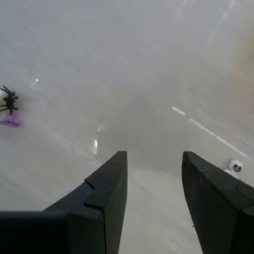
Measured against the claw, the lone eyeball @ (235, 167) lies right.
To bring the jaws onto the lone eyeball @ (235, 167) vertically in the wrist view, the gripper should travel 7 centimeters down.
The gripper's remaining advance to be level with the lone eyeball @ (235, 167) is 12 centimeters.
